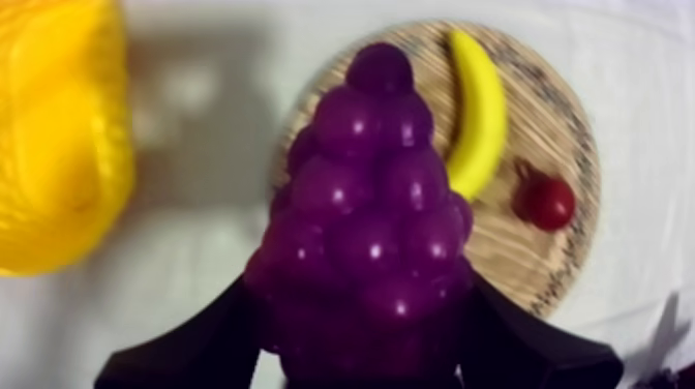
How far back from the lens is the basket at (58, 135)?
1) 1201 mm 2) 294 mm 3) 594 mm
2) 294 mm
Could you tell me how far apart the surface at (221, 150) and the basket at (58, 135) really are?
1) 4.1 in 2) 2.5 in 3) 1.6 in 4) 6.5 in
4) 6.5 in
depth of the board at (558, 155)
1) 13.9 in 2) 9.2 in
1) 13.9 in
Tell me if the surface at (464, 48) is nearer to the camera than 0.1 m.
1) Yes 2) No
2) No
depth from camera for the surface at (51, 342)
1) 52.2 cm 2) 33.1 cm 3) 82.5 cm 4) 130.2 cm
2) 33.1 cm
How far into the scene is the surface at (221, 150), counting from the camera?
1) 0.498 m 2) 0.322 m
2) 0.322 m
